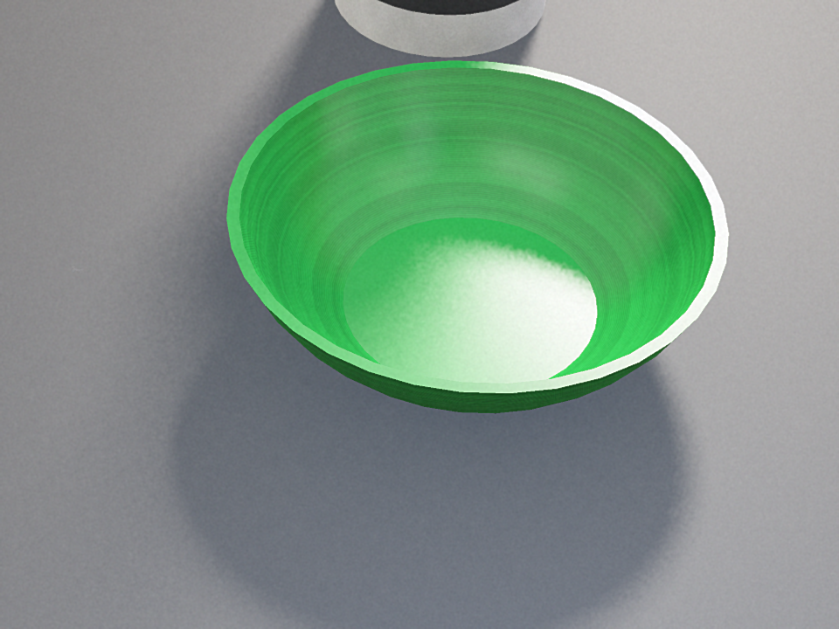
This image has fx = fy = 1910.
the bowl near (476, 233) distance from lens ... 20 inches
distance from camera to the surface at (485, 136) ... 20 inches
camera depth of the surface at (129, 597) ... 16 inches
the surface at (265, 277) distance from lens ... 18 inches
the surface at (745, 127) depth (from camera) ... 21 inches
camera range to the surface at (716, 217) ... 18 inches
